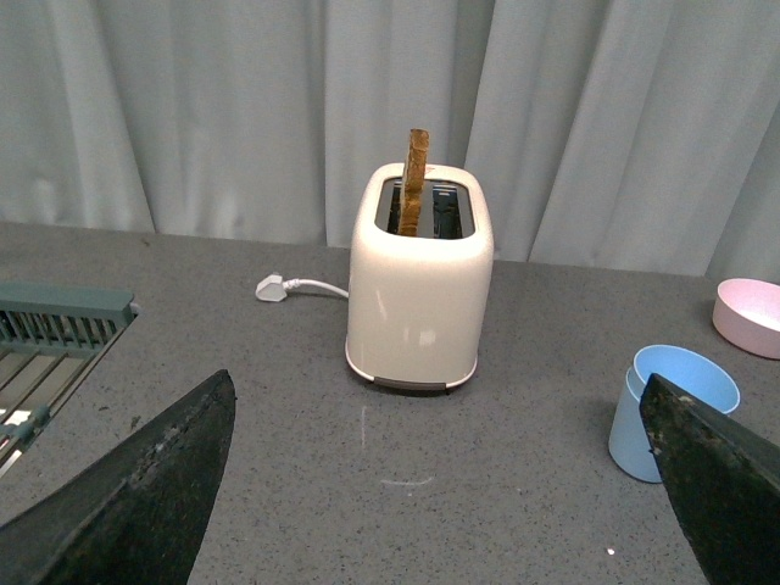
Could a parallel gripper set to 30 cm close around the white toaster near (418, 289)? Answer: Yes.
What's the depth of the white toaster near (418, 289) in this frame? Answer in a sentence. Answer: Its depth is about 41.4 cm.
